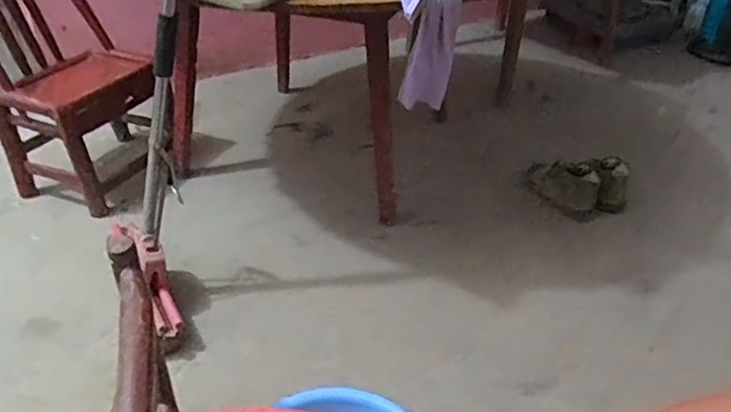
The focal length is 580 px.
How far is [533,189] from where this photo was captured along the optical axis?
1563mm

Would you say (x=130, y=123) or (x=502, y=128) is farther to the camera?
(x=130, y=123)

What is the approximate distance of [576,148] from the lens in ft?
5.837

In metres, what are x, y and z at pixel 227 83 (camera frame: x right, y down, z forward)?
(-0.481, -0.428, 2.027)

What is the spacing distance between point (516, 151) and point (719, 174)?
1.864ft

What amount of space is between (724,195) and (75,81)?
5.884ft

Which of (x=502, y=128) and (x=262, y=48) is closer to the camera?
(x=502, y=128)

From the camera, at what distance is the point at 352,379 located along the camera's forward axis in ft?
3.462

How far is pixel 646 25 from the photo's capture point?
1.942m

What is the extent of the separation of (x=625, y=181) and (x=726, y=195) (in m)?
0.330

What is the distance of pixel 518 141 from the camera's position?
1.667m

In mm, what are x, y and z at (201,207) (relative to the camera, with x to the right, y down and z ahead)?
(-404, 2, 1459)

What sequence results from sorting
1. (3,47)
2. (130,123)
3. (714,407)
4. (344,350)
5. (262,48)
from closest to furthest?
(714,407), (344,350), (3,47), (130,123), (262,48)

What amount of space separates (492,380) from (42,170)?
128.2 centimetres

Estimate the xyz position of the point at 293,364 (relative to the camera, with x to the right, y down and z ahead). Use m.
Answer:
(-0.128, 0.280, 1.065)

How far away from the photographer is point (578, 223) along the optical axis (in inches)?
62.64

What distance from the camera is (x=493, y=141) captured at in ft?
5.148

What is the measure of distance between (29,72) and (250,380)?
0.996 meters

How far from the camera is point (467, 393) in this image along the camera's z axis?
106.9cm

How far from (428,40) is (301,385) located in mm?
654

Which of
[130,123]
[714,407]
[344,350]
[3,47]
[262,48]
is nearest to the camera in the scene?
[714,407]

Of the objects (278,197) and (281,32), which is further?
(281,32)

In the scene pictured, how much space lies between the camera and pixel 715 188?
1610 mm
